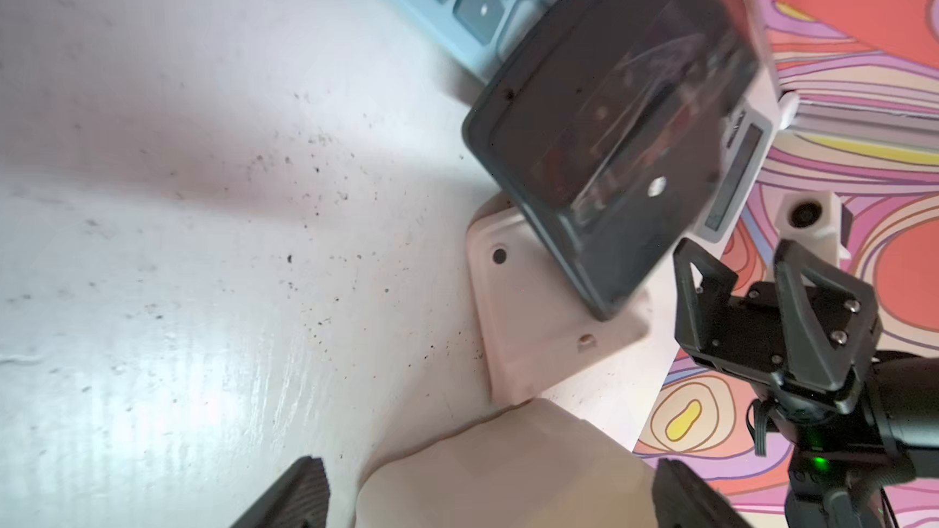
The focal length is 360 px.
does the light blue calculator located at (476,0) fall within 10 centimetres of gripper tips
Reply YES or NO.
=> NO
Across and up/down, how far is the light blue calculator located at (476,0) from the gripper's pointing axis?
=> 1.2 centimetres left, 11.1 centimetres up
